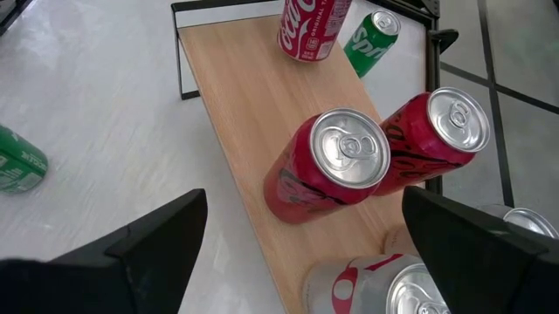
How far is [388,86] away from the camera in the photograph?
0.585 meters

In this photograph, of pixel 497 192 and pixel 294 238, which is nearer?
pixel 294 238

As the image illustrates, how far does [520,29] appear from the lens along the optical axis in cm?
227.6

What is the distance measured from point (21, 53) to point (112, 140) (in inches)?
7.55

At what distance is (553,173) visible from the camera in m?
1.776

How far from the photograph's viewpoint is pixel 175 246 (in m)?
0.081

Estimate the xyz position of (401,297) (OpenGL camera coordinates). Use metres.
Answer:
(0.072, -0.082, -0.162)

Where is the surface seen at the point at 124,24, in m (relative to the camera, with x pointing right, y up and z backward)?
(-0.259, 0.225, -0.478)

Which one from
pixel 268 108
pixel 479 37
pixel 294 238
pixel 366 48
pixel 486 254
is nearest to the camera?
pixel 486 254

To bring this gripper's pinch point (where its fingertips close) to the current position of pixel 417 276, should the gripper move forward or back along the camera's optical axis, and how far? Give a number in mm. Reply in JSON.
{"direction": "forward", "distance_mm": 57}

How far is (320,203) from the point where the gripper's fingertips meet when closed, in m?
0.081

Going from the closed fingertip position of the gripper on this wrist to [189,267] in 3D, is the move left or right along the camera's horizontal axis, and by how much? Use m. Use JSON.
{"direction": "left", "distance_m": 0.039}

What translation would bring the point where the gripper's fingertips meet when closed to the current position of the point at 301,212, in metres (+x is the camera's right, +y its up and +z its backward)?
(0.009, -0.024, -0.111)

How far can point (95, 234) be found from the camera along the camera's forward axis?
0.360 meters

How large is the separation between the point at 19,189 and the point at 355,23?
2.127 ft

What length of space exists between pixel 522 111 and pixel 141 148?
2.424 metres

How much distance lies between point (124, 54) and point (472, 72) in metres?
2.192

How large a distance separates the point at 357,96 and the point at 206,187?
0.247m

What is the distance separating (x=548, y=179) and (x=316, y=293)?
2.238 meters

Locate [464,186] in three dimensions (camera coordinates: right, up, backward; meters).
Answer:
(1.042, -0.163, -1.561)

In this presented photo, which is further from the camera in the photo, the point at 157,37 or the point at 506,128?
the point at 506,128

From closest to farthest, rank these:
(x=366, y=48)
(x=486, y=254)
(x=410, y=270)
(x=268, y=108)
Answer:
(x=486, y=254) → (x=410, y=270) → (x=268, y=108) → (x=366, y=48)

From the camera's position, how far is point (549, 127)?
1.929 m

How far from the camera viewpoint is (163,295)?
0.076 meters

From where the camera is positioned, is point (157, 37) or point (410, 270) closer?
point (410, 270)

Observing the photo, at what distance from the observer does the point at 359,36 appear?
1.543ft

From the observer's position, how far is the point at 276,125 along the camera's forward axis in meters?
0.316
